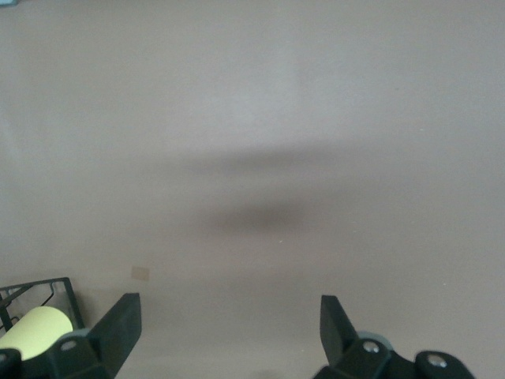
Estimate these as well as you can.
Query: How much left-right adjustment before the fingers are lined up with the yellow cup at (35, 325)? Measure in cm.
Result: 28.7 left
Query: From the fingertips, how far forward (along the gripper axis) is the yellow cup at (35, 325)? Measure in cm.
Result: 23.6
